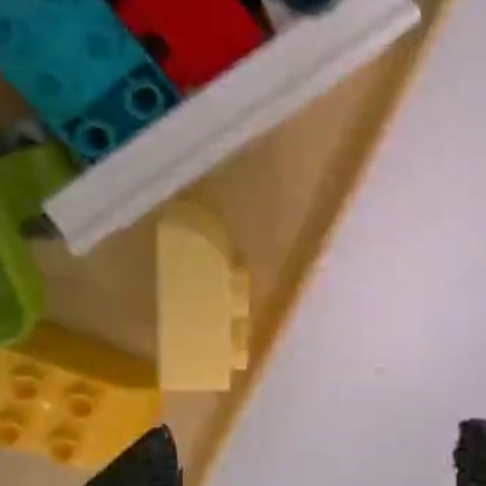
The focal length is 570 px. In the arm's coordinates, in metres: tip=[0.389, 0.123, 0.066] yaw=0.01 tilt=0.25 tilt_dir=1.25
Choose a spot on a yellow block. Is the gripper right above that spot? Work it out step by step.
Yellow block: pixel (64, 396)
Going straight down, the gripper lands at: (296, 295)
Gap right in the image ~ -0.069 m
Gap up in the image ~ -0.023 m
Image right, in the arm's axes = (cos(yaw), sin(yaw)) = (cos(0.01), sin(0.01)) = (1.000, 0.010)
Image up, in the arm's axes = (-sin(yaw), cos(yaw)) = (-0.010, 1.000)
Move = gap right * image right + gap up * image up = -0.069 * (1.000, 0.010) + (-0.023) * (-0.010, 1.000) = (-0.069, -0.024) m
Goal = tip + move = (0.389, 0.123) + (-0.069, -0.024) = (0.320, 0.099) m
Distance to move = sqrt((-0.069)**2 + (-0.024)**2) = 0.073 m
Lined up (within 0.02 m)? 0.073 >= 0.02, so no
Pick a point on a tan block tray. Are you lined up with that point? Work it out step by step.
Tan block tray: pixel (280, 196)
Going straight down, the gripper lands at: (296, 295)
Gap right in the image ~ -0.005 m
Gap up in the image ~ 0.032 m
Image right, in the arm's axes = (cos(yaw), sin(yaw)) = (cos(0.01), sin(0.01)) = (1.000, 0.010)
Image up, in the arm's axes = (-sin(yaw), cos(yaw)) = (-0.010, 1.000)
Move = gap right * image right + gap up * image up = -0.005 * (1.000, 0.010) + 0.032 * (-0.010, 1.000) = (-0.005, 0.032) m
Goal = tip + move = (0.389, 0.123) + (-0.005, 0.032) = (0.384, 0.155) m
Distance to move = sqrt((-0.005)**2 + 0.032**2) = 0.032 m
Lined up (within 0.02 m)? 0.032 >= 0.02, so no
